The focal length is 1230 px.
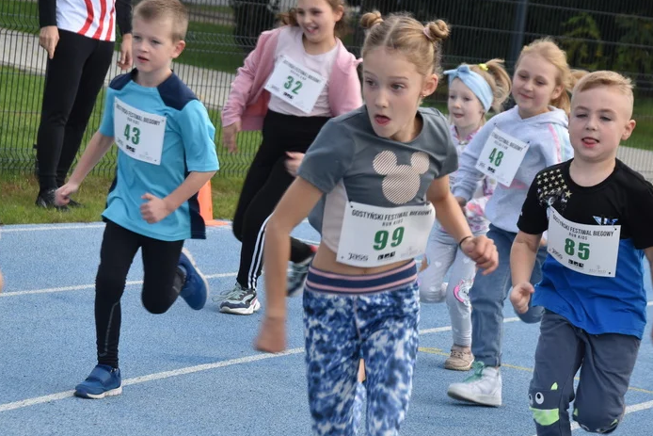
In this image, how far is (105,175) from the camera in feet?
37.9

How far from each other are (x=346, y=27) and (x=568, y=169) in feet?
11.0

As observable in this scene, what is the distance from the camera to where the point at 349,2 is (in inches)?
474

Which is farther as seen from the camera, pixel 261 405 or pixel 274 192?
pixel 274 192

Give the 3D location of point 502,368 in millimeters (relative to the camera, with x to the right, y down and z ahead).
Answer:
(1068, 912, 7361)

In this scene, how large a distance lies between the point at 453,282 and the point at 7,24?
17.4 ft

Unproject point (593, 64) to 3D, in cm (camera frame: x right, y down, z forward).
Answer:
(315, -181, 1439)

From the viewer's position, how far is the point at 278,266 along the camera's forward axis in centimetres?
383

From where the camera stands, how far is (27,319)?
23.2 ft

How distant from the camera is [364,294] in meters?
4.04

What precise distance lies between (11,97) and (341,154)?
25.5 feet

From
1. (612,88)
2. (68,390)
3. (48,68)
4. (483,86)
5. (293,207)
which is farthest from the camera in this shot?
(48,68)

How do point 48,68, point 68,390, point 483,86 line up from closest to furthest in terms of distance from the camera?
point 68,390, point 483,86, point 48,68

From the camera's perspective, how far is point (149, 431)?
539 centimetres

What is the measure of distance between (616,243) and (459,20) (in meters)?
8.43

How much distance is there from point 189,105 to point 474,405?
2.17 meters

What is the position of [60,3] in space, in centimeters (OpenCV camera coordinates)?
(-203, -164, 957)

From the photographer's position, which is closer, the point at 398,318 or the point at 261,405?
the point at 398,318

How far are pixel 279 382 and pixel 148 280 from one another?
3.19 ft

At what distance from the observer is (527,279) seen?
4755 mm

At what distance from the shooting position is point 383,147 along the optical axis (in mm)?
4000

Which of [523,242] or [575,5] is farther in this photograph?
[575,5]

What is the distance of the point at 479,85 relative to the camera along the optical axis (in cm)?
722
